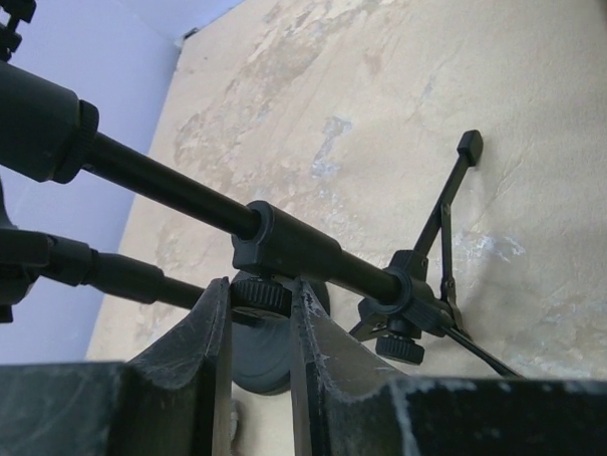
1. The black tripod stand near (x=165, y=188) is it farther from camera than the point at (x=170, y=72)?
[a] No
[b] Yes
a
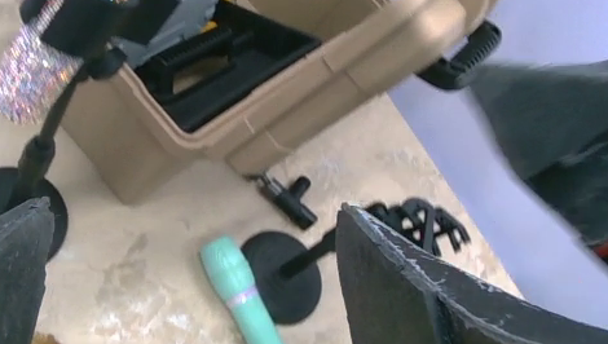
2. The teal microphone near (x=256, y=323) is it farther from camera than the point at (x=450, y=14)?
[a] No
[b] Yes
b
